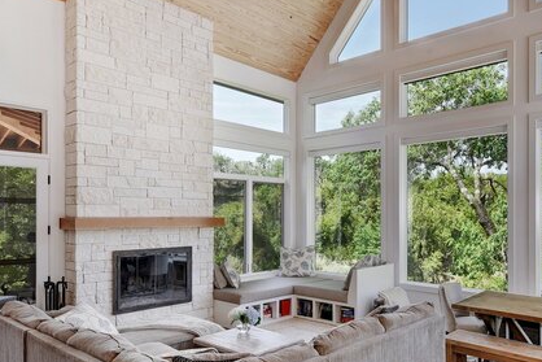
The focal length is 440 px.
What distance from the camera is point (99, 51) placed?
534 cm

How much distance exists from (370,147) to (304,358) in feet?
14.6

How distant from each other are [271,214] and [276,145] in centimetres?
110

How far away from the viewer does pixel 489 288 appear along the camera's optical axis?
476 centimetres

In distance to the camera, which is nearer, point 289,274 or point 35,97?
point 35,97

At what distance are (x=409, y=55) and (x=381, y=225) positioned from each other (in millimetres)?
2353

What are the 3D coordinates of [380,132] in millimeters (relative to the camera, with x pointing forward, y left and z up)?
(6084, -1585, 673)

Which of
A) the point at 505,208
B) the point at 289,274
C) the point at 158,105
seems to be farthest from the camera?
the point at 289,274

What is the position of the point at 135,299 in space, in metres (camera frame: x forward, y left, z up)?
(5.46, 1.48, -1.38)

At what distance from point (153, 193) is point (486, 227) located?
4.02m

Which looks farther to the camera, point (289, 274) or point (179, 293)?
point (289, 274)

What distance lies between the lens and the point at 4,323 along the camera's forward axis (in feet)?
11.8

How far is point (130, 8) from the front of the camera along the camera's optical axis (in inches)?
220

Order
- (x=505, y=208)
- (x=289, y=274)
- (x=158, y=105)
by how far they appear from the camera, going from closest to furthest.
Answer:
(x=505, y=208)
(x=158, y=105)
(x=289, y=274)

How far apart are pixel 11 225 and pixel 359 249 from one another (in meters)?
4.13

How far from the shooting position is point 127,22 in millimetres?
5566

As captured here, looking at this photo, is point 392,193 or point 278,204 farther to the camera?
point 278,204

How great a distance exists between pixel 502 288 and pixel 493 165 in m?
1.47

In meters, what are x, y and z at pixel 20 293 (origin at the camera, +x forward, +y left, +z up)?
(5.06, 2.45, -1.17)

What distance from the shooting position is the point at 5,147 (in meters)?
5.08

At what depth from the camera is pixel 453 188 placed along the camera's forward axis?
531 centimetres

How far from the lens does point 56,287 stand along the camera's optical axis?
5062 millimetres

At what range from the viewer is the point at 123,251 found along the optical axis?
17.8ft
